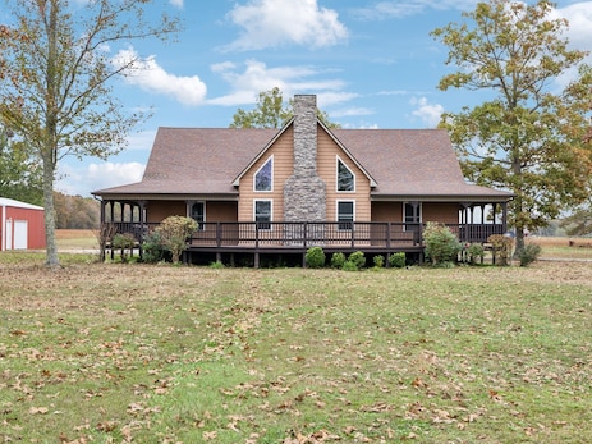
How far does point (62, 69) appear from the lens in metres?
23.9

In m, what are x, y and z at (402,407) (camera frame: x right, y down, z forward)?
(1.21, 2.11, 6.83)

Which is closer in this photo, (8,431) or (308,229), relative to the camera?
(8,431)

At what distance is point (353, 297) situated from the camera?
1544 cm

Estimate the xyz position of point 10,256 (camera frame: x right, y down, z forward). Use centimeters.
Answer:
(-1468, 178, 3122)

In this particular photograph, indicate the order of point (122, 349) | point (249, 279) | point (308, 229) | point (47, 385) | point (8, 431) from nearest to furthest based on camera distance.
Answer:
point (8, 431) < point (47, 385) < point (122, 349) < point (249, 279) < point (308, 229)

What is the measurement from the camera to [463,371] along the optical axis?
8.47 m

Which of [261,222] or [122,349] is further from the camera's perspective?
[261,222]

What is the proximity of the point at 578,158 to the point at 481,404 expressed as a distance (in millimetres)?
31160

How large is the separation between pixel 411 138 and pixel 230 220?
1122 centimetres

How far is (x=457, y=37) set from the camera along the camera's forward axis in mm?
36620

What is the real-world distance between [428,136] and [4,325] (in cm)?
2657

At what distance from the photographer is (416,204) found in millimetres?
29286

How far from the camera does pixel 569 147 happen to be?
34.5 m

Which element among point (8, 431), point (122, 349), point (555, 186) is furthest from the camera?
point (555, 186)

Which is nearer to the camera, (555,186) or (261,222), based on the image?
(261,222)

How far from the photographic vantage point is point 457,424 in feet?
20.7

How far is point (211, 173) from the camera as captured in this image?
30.8m

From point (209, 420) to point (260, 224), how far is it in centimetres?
2002

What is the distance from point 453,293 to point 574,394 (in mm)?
8677

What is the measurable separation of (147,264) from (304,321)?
592 inches

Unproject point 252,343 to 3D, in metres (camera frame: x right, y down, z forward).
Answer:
(-0.74, 2.07, 10.26)

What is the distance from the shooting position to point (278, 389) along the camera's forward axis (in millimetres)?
7524
